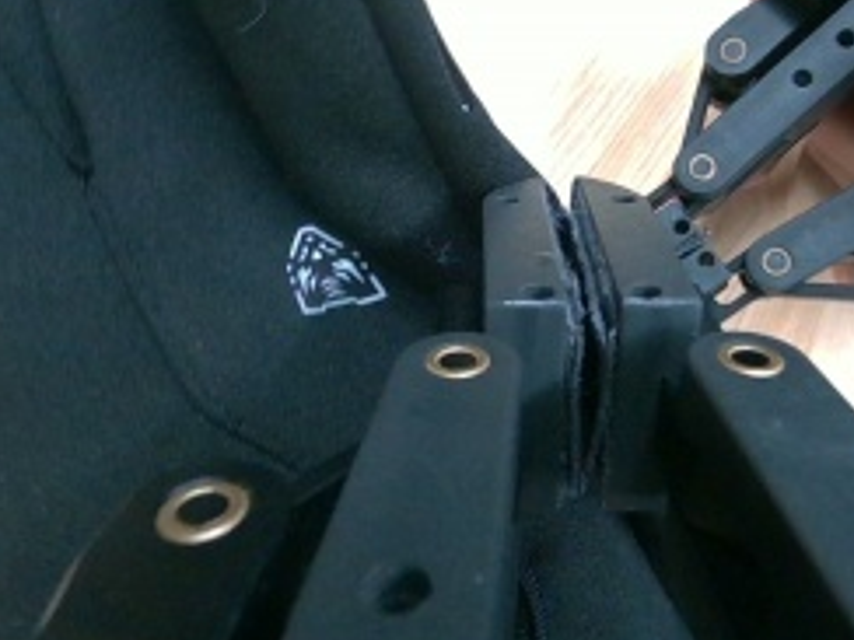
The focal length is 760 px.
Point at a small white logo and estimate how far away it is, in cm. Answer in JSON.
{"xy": [330, 274], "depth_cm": 13.7}
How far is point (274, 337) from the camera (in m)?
0.126
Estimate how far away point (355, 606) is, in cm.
4.9
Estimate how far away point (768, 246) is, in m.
0.132
